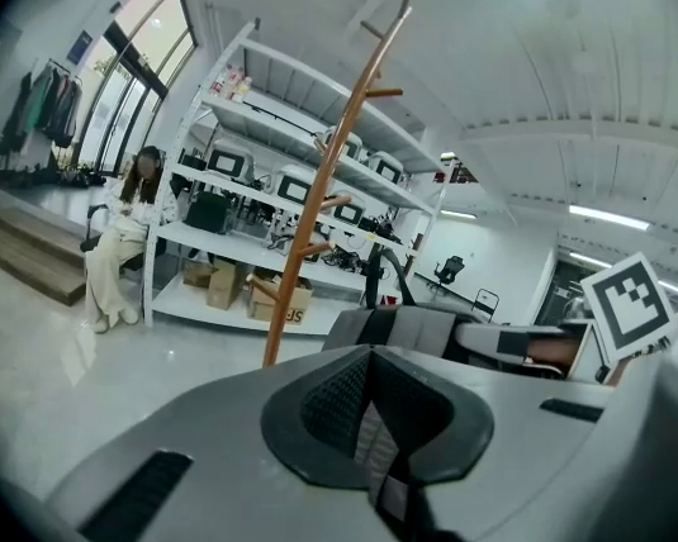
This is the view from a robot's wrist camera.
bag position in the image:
(406, 329)
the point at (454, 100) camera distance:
148 cm.
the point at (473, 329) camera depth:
15 cm.
